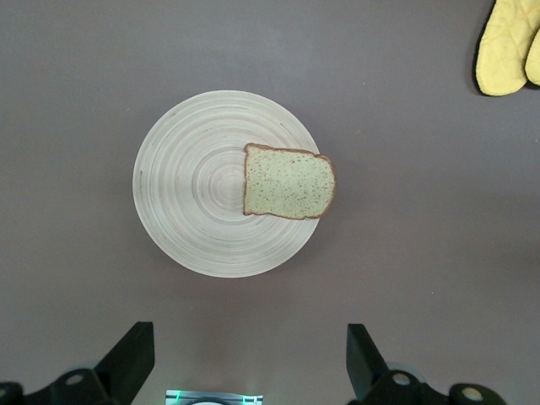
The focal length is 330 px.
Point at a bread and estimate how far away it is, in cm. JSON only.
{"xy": [289, 185], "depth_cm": 51.0}
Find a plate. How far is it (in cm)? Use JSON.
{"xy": [188, 172], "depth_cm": 52.8}
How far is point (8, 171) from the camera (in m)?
0.520
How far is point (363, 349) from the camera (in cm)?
12.4
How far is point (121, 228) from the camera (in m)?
0.560
